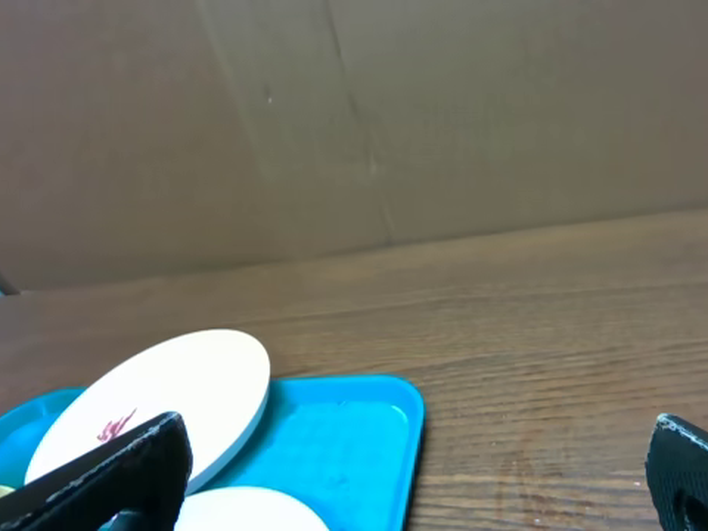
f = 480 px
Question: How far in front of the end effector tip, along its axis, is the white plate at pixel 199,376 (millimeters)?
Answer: 277 millimeters

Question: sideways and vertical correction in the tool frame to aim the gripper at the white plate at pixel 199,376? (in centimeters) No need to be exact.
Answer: 20 centimeters to the left, 20 centimeters down

